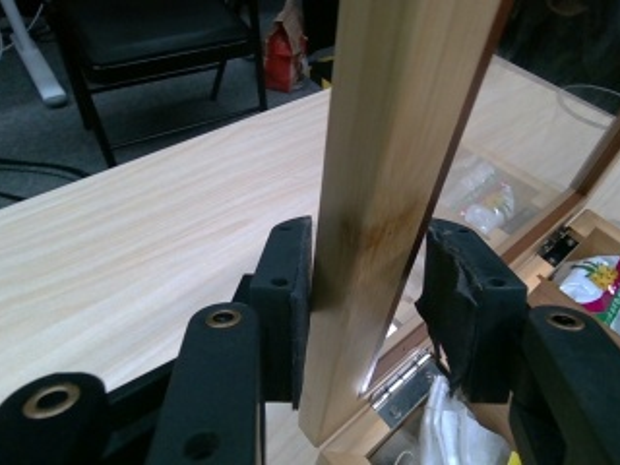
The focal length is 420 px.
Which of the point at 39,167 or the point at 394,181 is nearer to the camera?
the point at 394,181

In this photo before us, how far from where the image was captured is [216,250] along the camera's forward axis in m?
0.312

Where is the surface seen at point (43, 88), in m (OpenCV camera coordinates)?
(-0.863, -0.469, 1.410)

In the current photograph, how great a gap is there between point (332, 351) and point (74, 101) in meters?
1.616

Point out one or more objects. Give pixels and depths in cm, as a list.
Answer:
- wooden side rail [380, 146]: 6.8 cm

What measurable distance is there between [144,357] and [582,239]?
0.273 meters

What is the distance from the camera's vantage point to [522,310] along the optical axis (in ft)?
0.239

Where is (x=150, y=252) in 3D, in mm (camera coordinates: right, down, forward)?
(-113, 15, 307)

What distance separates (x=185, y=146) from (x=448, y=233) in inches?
13.22

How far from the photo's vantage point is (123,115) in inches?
55.60

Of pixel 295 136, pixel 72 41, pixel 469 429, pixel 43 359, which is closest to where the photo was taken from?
pixel 469 429

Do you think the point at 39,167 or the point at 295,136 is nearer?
the point at 295,136

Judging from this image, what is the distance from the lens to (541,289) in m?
0.218

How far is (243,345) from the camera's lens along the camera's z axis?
2.51 inches

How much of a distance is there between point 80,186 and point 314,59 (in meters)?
1.408

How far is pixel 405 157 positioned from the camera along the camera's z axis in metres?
0.072

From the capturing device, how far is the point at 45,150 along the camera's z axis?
129.1 centimetres

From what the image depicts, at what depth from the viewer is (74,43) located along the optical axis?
917 millimetres
